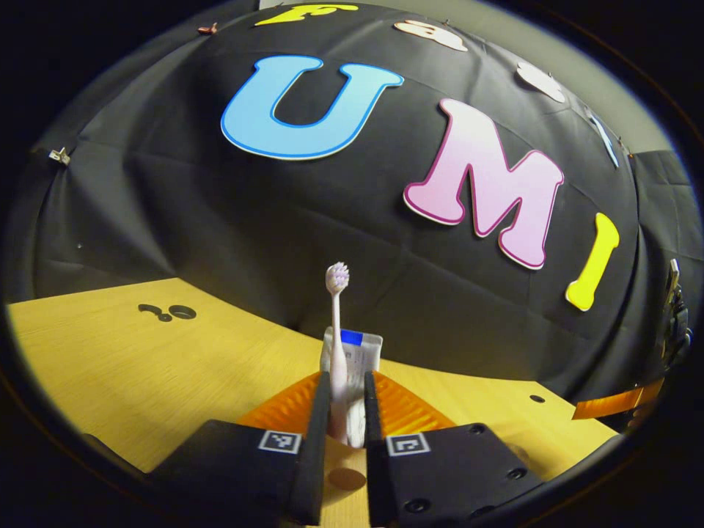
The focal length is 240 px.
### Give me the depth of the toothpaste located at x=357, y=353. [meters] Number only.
0.142

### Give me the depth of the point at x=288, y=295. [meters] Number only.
0.427

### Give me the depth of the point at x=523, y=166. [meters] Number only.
0.340

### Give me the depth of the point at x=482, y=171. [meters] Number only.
0.347

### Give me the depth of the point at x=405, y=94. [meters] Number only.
0.318

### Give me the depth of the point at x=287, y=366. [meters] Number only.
0.322

